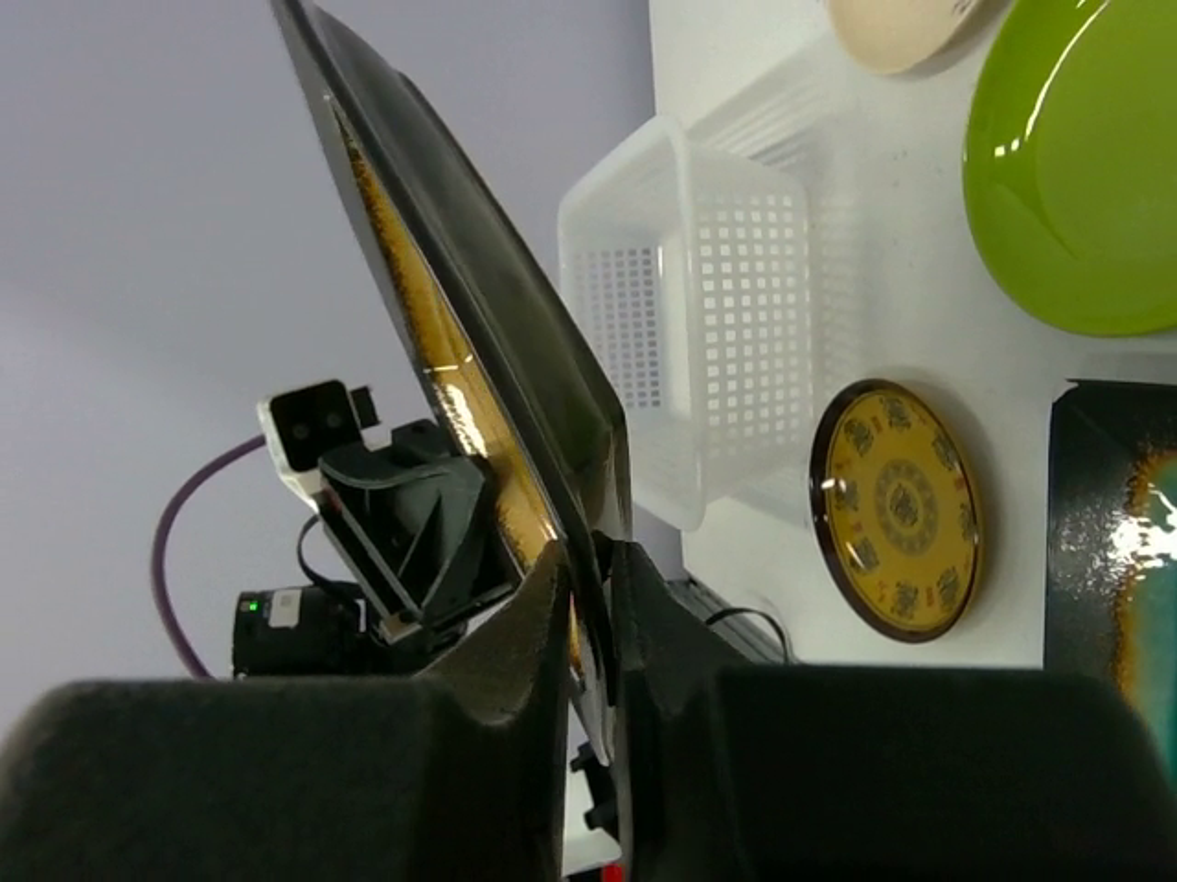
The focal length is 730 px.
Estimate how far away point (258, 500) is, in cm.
72.6
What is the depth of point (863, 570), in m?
0.452
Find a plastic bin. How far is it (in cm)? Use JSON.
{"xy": [729, 212], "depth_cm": 44.1}
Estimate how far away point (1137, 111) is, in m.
0.259
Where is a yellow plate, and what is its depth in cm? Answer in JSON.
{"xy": [892, 487], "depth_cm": 42.0}
